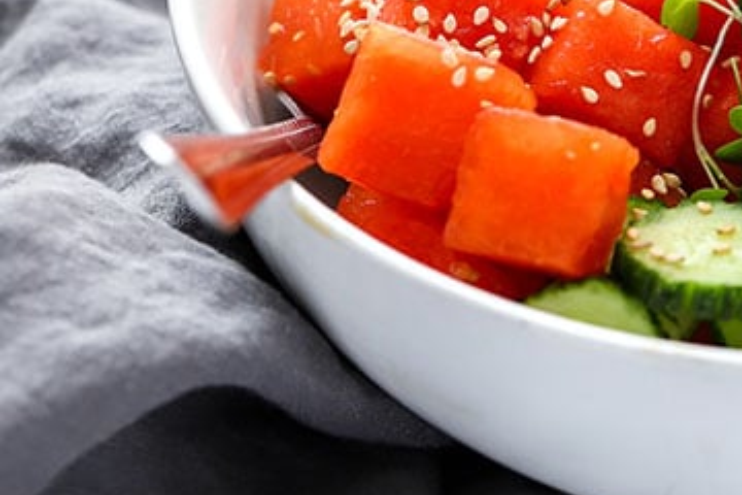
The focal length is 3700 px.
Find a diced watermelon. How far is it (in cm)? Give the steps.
Pixel: (415, 112)
Opposite edges: (328, 172), (493, 58)
Size in the image = sqrt((493 - 328)^2 + (172 - 58)^2) = 201 px
Real size: about 2.8 cm
Distance from the camera = focal length * real size / size in the image = 3700 * 2.8 / 201 = 51.5 cm
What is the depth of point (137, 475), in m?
0.519
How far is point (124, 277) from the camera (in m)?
0.521
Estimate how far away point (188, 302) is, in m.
0.519
